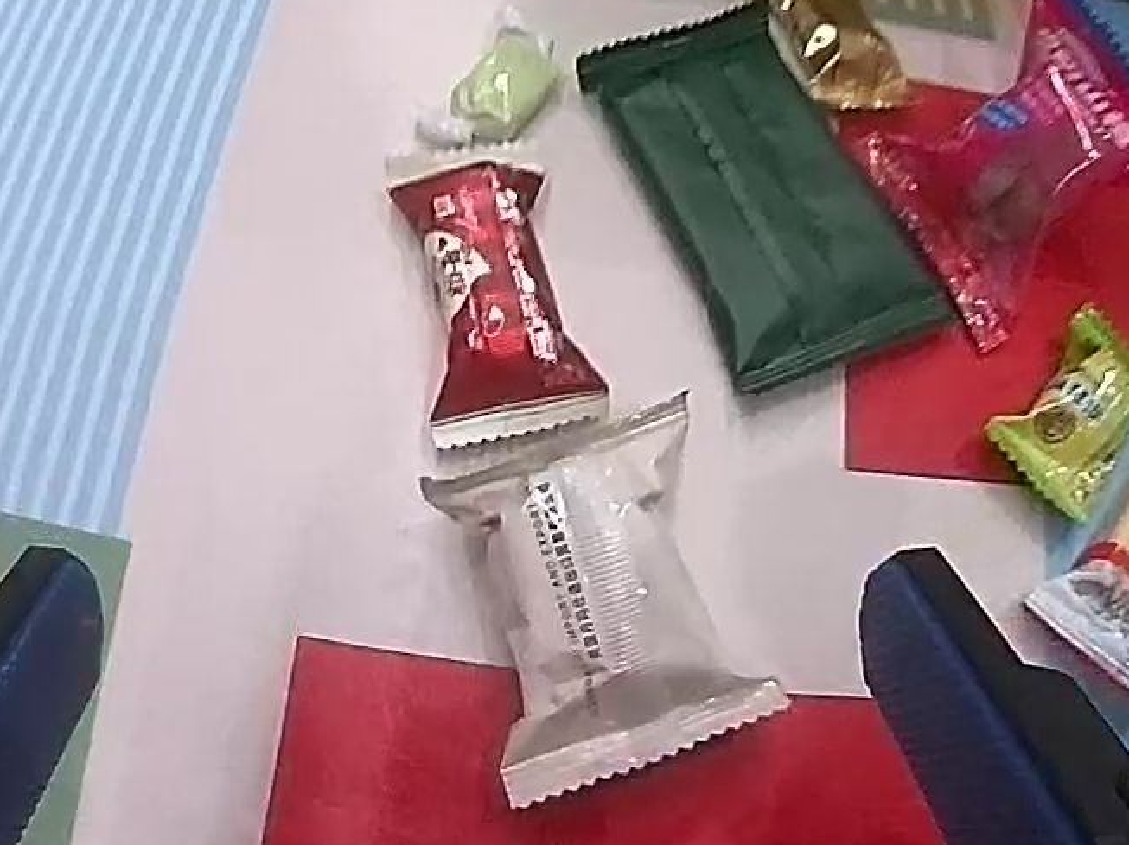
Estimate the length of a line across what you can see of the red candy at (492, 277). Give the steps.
Actual span: about 5.8 cm
Edges: (469, 159), (524, 433)
Span in pixels = sqrt((524 - 469)^2 + (433 - 159)^2) = 279 px
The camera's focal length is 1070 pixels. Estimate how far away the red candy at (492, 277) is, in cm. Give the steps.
Distance from the camera = focal length * actual span / span in pixels = 1070 * 5.8 / 279 = 22.2 cm
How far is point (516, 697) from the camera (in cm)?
18.9
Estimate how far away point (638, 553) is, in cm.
17.4
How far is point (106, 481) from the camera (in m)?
0.209
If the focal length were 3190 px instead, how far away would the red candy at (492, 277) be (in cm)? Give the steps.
Distance from the camera = focal length * actual span / span in pixels = 3190 * 5.8 / 279 = 66.3 cm
